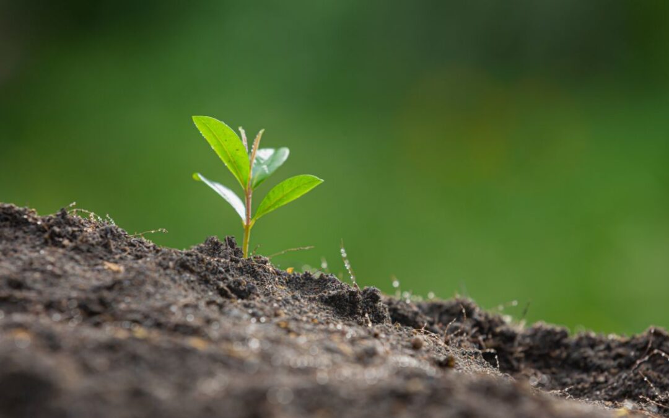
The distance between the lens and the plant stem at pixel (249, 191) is 56.3cm.
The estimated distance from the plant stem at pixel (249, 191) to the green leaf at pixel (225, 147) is 2.7cm.
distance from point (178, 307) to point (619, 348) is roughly 29.3cm
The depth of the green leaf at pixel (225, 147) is 56.4cm.
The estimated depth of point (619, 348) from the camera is 63.2cm.
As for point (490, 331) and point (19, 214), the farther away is point (490, 331).
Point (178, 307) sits 46.8cm from the camera.
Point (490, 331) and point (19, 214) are 28.6cm apart.
